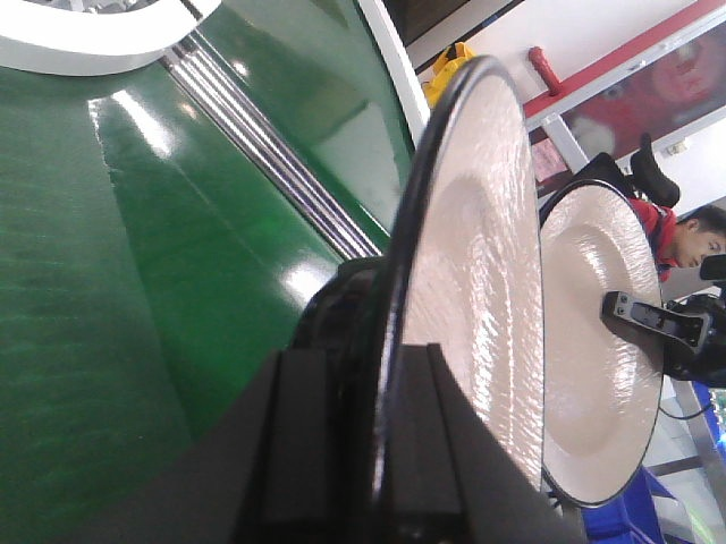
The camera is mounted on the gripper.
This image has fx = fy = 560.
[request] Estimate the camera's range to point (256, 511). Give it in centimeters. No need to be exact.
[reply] 7
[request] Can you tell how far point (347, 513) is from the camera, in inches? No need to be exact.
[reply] 3
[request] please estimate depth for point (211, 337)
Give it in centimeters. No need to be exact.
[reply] 47
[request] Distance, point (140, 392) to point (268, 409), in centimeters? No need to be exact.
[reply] 35
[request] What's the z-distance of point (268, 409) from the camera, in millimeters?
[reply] 89
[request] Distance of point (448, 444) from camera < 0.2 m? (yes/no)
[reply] Yes.
